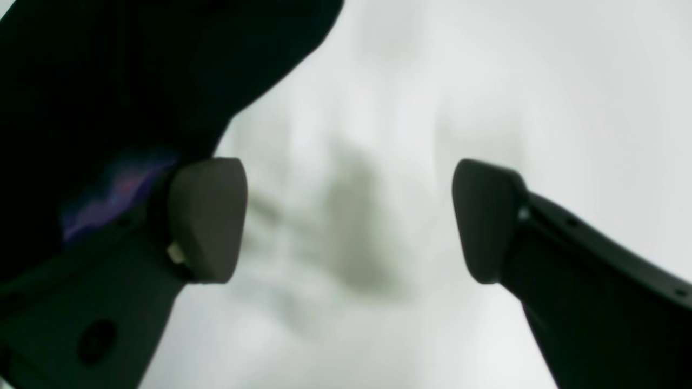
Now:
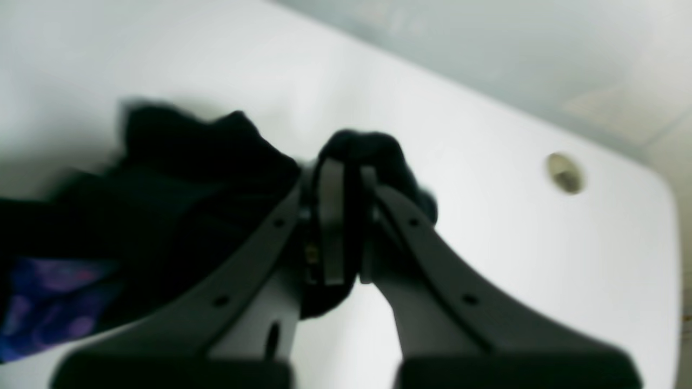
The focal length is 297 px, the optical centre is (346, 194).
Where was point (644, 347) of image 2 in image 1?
out of view
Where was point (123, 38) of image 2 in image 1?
out of view
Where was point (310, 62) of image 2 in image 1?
out of view
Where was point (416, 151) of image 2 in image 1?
out of view
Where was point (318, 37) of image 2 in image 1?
out of view
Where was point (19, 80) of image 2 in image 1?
out of view
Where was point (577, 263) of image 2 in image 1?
out of view
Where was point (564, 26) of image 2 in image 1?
out of view
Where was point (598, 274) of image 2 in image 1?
out of view
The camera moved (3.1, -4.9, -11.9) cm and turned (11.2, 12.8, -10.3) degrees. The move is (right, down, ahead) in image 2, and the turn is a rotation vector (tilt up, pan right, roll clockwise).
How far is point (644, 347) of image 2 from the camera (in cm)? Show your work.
In image 1: out of view, so can't triangulate
Estimated depth ≈ 36.7 cm
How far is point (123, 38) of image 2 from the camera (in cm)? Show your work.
In image 1: out of view, so can't triangulate
Estimated depth ≈ 37.4 cm
